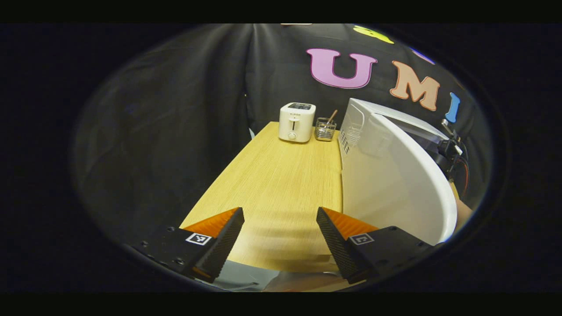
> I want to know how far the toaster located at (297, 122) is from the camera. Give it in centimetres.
around 46 centimetres
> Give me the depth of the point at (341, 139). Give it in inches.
around 19 inches
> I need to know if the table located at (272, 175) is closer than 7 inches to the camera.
no
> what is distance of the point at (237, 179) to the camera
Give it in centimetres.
around 36 centimetres
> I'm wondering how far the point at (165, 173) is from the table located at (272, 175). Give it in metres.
around 0.36 metres
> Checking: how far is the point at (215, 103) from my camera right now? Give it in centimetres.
around 47 centimetres
